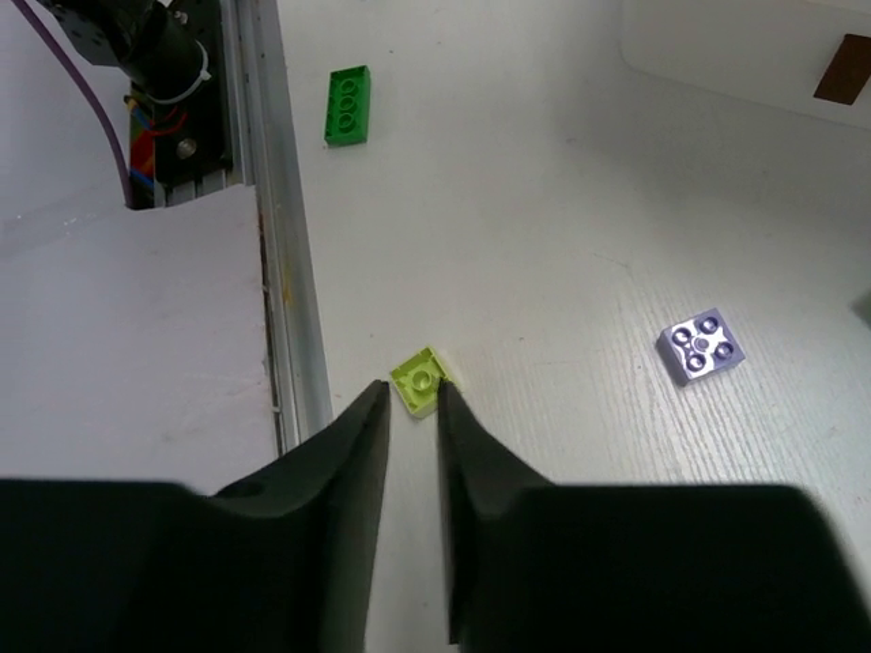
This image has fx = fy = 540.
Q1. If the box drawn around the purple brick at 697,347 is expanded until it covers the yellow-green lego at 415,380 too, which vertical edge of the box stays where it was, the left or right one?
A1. right

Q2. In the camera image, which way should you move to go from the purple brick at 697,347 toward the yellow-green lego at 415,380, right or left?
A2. left

